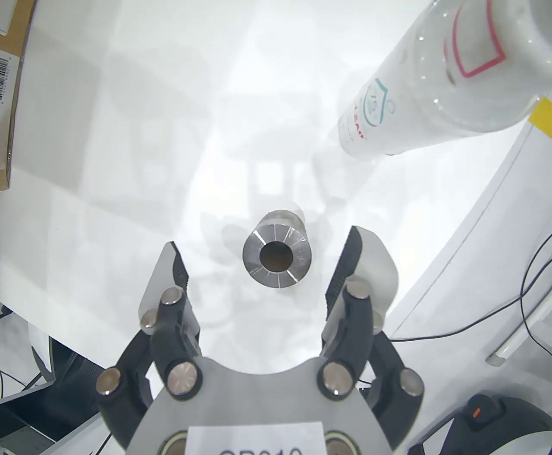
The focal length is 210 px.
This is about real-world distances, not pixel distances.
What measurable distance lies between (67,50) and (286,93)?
0.573 ft

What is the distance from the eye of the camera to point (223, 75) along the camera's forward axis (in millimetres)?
135

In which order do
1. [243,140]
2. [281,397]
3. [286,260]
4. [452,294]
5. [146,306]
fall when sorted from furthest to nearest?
[452,294]
[243,140]
[286,260]
[146,306]
[281,397]

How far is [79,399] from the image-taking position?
0.563 meters

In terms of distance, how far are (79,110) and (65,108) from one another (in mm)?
15

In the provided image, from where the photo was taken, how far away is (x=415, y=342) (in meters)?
0.764

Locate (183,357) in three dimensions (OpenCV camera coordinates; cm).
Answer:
(-2.8, 4.2, 6.6)

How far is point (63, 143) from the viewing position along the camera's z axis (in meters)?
0.161

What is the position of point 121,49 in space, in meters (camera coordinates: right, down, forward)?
(-0.107, -0.128, 0.136)

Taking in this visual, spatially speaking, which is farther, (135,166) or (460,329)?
(460,329)

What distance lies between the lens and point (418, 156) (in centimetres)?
13.5

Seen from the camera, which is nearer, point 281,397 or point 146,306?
point 281,397

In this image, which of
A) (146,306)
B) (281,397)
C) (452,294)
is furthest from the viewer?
(452,294)

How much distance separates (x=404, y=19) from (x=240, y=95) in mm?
114

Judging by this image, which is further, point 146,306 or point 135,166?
point 135,166

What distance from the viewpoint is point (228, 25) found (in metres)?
0.126

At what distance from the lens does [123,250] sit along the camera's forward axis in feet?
0.598

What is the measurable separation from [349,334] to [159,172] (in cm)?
16.3

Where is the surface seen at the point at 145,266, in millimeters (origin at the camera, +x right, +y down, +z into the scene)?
(-111, 36, 184)

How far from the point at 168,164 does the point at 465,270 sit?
94.0cm

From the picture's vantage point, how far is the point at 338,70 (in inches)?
4.97

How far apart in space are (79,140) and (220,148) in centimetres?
11.9

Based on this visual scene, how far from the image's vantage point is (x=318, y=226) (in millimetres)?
156
